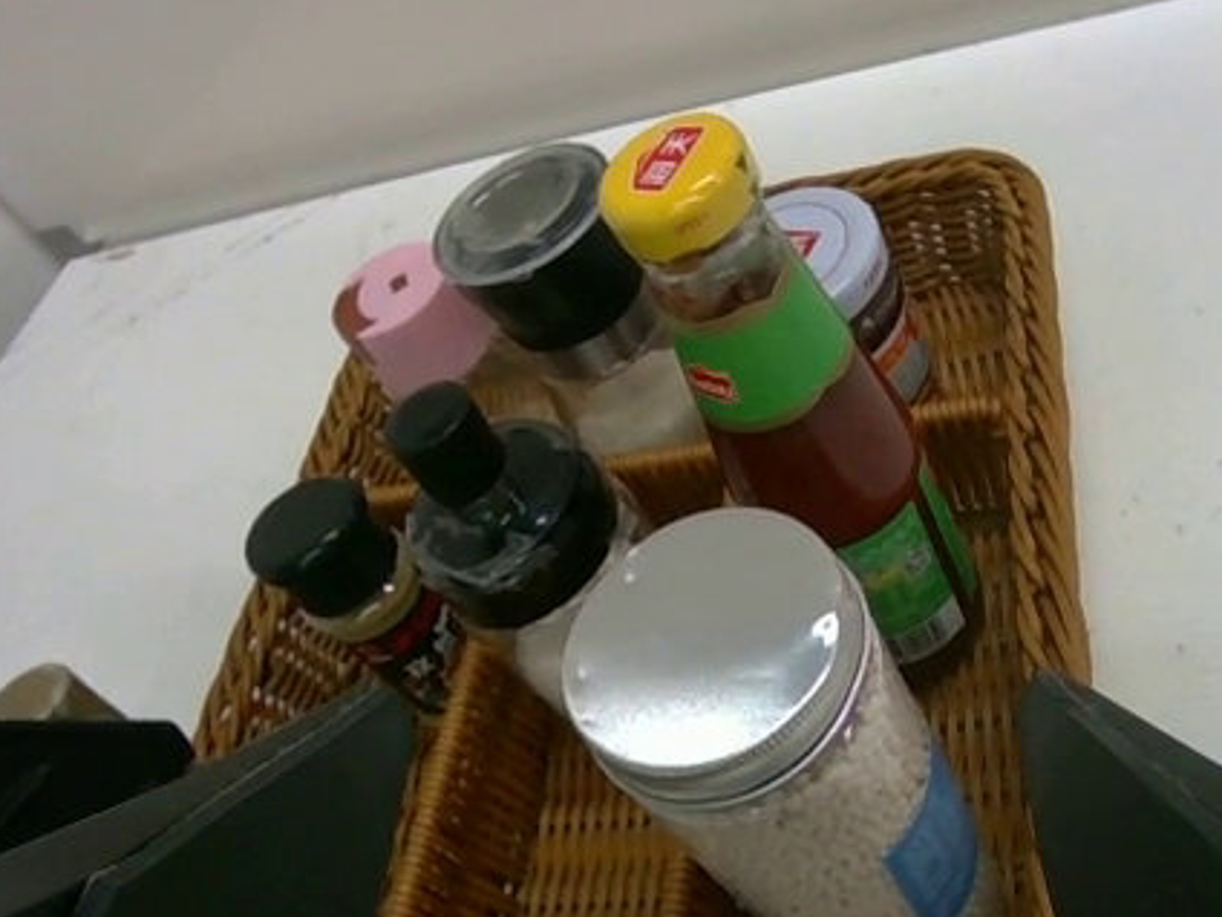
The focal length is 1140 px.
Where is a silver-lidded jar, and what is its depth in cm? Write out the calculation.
Position in the image: (716, 656)
Opposite edges: (705, 864), (898, 670)
Size in pixels = sqrt((898 - 705)**2 + (864 - 670)**2) = 274 px
Real size ~ 5.4 cm
Depth = focal length * real size / size in pixels = 1140 * 5.4 / 274 = 22.5 cm
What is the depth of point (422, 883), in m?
0.325
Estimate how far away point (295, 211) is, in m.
0.713
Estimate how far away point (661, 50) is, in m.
0.630
